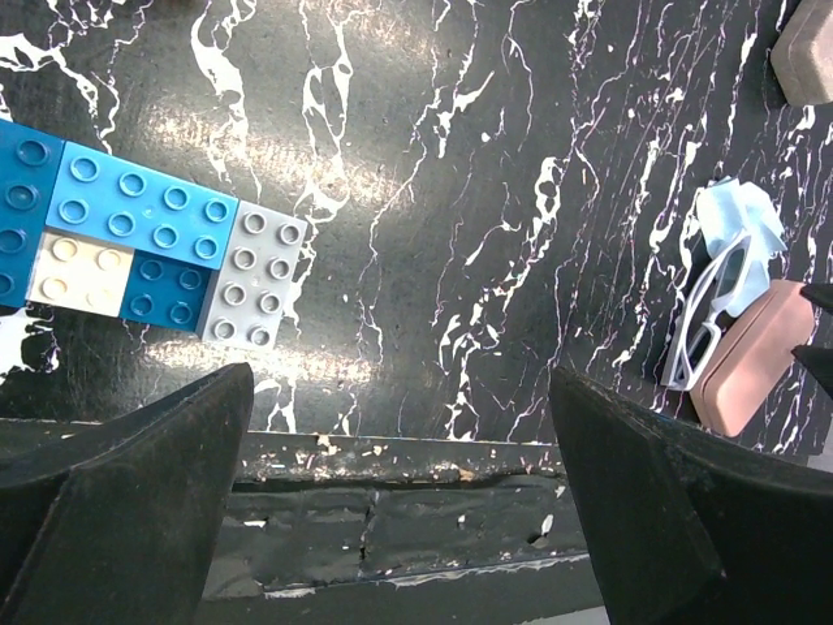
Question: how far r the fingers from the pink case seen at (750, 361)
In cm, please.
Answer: 44.5

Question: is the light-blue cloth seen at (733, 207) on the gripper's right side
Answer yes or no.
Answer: Yes

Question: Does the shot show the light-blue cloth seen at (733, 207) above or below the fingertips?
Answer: Above

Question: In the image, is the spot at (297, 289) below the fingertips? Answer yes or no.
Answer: No

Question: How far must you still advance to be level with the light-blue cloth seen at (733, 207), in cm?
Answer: 27.1

